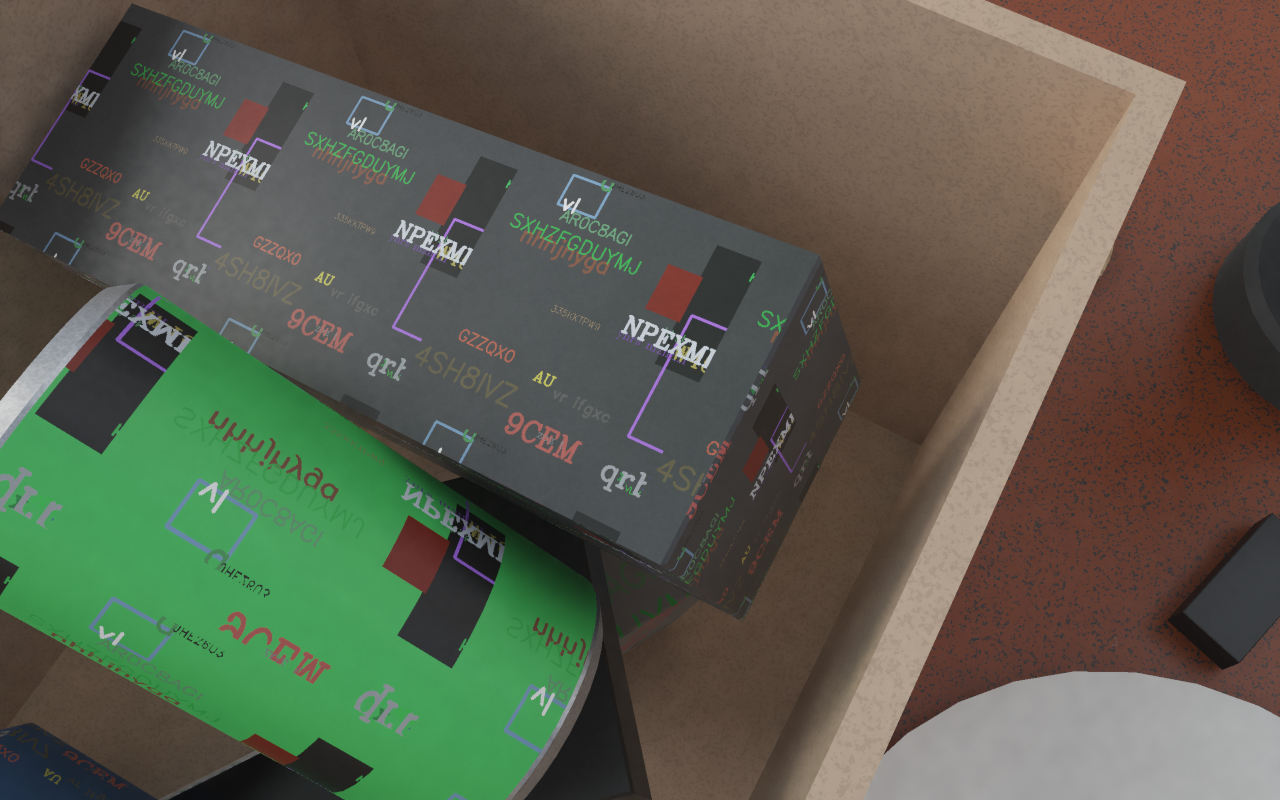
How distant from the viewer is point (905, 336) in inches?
15.60

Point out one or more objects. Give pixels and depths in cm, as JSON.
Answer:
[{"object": "box", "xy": [459, 295], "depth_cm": 24.6}]

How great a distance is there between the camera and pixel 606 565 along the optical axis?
0.356 meters

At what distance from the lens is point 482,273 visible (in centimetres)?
24.6

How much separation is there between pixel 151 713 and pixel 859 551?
0.868 feet

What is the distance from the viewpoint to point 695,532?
22.3 centimetres

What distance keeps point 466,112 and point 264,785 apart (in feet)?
0.803

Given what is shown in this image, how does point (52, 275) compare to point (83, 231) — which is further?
point (52, 275)

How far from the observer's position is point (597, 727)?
0.929 ft

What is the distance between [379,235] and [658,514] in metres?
0.091

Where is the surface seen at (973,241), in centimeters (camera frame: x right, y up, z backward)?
(9.5, 4.5, -33.4)

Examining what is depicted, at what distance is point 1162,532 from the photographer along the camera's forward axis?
44.9 centimetres

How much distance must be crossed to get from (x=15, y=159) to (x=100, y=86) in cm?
3.1

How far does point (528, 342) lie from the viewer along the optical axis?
23.7cm

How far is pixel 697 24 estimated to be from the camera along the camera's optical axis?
315mm

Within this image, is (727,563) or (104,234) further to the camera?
(104,234)

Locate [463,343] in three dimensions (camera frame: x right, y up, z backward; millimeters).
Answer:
(-36, 12, -242)
